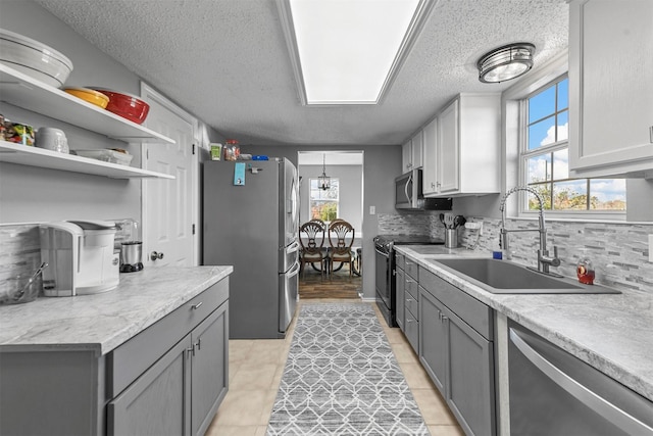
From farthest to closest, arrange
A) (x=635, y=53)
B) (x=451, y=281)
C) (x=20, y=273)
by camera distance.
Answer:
(x=451, y=281) → (x=20, y=273) → (x=635, y=53)

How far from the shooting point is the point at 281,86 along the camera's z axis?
2.13 meters

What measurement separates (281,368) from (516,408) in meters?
1.65

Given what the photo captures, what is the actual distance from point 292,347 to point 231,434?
105 cm

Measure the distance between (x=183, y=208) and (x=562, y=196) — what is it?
2.85 m

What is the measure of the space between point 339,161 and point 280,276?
4.54 metres

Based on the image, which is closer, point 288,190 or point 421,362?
point 421,362

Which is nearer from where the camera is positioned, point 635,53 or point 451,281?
point 635,53

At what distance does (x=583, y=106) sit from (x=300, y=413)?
81.8 inches

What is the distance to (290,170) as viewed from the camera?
3.04m

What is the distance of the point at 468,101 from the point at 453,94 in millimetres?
132

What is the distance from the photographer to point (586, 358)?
0.75 meters

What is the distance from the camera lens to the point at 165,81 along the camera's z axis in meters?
2.03

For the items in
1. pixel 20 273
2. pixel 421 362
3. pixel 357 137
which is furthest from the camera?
pixel 357 137

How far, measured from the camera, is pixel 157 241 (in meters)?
2.16

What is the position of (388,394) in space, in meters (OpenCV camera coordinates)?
(0.41, 1.16, 1.90)

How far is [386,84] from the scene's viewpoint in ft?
6.90

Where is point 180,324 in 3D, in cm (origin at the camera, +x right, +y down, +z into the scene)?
(-60, 44, 119)

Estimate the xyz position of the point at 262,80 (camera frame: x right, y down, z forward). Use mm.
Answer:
(-448, -969, 2029)

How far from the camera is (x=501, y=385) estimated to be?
1194 mm

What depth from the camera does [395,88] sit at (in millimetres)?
2162

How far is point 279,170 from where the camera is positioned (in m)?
2.82

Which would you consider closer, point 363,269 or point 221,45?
point 221,45
